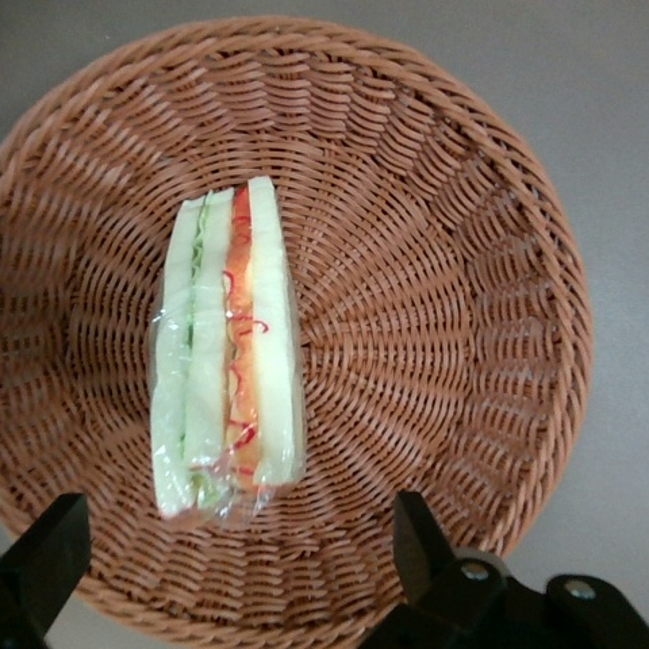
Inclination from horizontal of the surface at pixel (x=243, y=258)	44°
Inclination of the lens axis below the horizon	83°
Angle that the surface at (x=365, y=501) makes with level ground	5°
